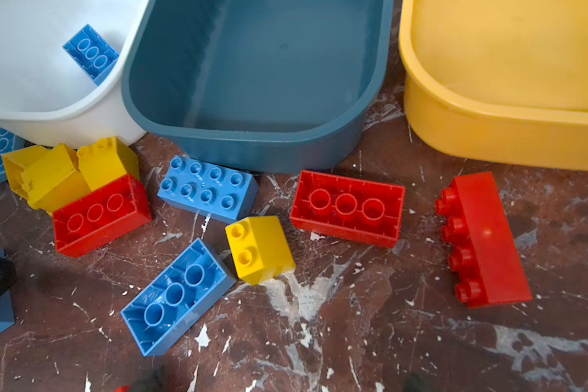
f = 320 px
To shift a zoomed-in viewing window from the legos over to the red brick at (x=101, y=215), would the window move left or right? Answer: left
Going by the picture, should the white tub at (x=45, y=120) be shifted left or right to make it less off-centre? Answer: right
